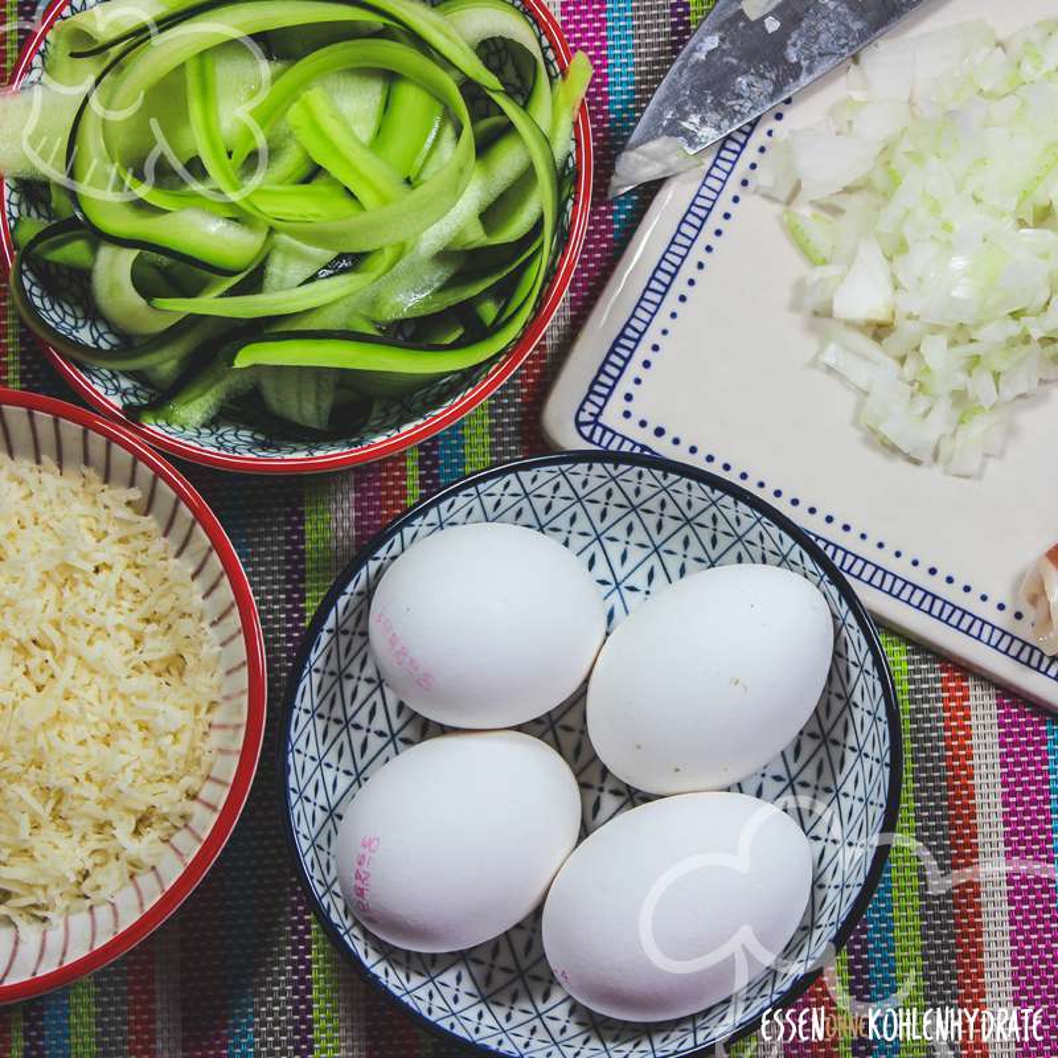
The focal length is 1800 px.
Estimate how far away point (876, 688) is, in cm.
38.0
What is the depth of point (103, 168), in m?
0.366
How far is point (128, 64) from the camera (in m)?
0.366
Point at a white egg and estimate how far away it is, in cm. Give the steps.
Position in the image: (676, 905)
Opposite edges: (552, 968), (806, 839)
Size in the image = sqrt((806 - 552)**2 + (968 - 839)**2) = 285 px
True size ~ 5.7 cm
Depth = focal length * true size / size in the image = 1800 * 5.7 / 285 = 36.0 cm
